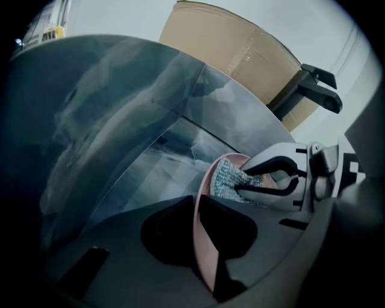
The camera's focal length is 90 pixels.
Measured from the camera, the scrubber near column 228, row 180 is 5 inches away.
From the point at column 188, row 143 to the scrubber near column 228, row 180 it is 4 inches.
From where the picture was taken, the point at column 229, row 75 is about 8 inches away.
A string stretched from the point at column 172, row 95 to the point at column 256, row 99 would measure 6 inches.
